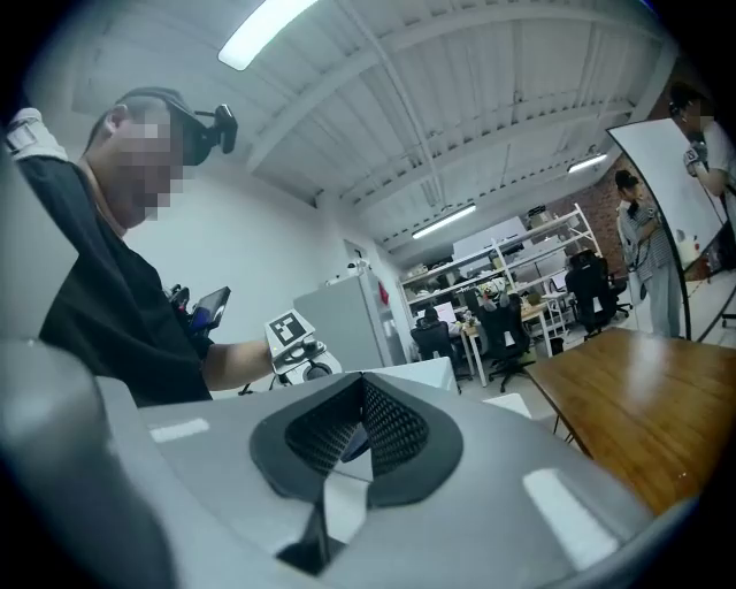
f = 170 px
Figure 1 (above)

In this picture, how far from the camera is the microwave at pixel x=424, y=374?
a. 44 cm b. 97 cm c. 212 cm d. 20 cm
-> a
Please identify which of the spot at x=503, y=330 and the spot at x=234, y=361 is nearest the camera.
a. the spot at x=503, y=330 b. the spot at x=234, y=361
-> b
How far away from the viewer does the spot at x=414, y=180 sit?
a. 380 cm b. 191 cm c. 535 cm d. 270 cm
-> b
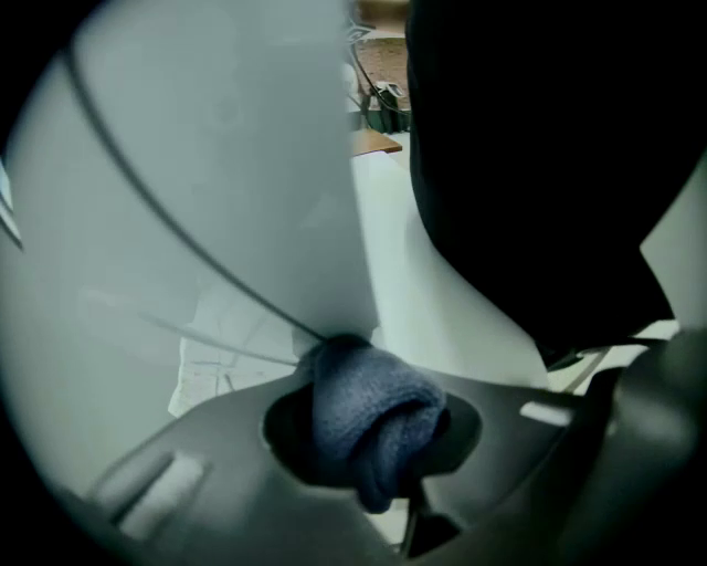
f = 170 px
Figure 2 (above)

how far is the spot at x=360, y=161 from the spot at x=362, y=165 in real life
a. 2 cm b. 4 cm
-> b
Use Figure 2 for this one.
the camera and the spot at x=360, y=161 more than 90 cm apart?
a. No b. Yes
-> a
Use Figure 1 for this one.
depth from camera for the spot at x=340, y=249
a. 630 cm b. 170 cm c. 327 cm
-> b
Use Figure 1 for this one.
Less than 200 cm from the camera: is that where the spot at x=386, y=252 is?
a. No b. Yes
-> a
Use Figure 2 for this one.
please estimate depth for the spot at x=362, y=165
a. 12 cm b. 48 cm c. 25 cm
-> b
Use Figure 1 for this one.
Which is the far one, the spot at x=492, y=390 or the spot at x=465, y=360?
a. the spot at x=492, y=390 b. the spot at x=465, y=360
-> b
